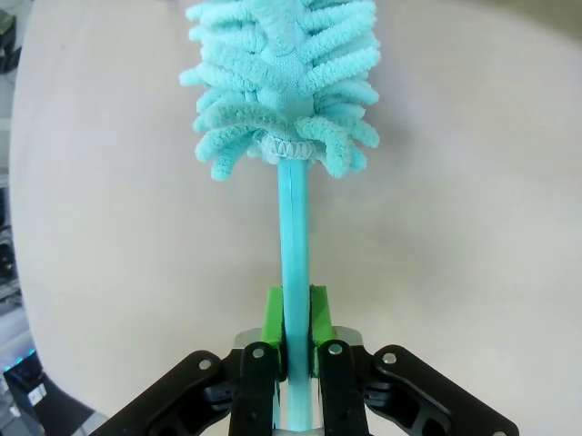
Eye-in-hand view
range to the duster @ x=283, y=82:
0.105 meters
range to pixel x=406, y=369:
0.093 meters
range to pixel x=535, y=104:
0.141 meters
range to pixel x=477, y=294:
0.174 meters
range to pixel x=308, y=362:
0.124 meters
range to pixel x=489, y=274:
0.170 meters
